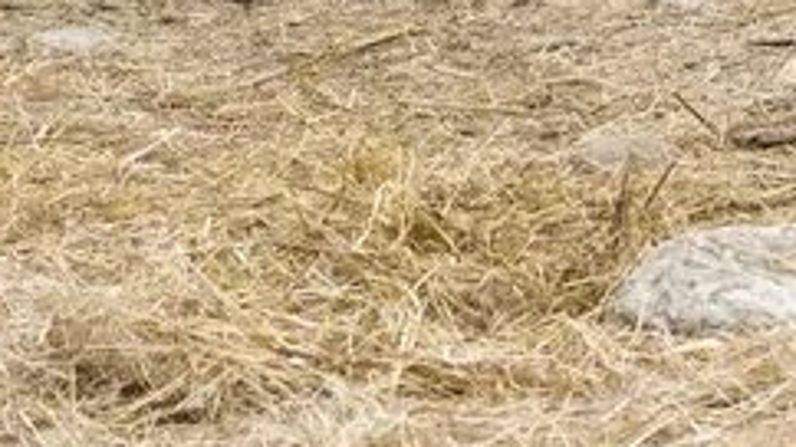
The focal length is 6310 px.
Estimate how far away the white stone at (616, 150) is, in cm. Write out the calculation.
Endpoints: (572, 146), (676, 156)
Real size ≈ 14.7 cm
Size in the image = √((676 - 572)² + (156 - 146)²) = 104 px
Distance from the camera = focal length · real size / size in the image = 6310 · 14.7 / 104 = 891.9 cm
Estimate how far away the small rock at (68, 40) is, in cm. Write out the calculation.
Endpoints: (33, 41), (112, 41)
Real size ≈ 12.9 cm
Size in the image = 112 - 33 = 79 px
Distance from the camera = focal length · real size / size in the image = 6310 · 12.9 / 79 = 1030.4 cm
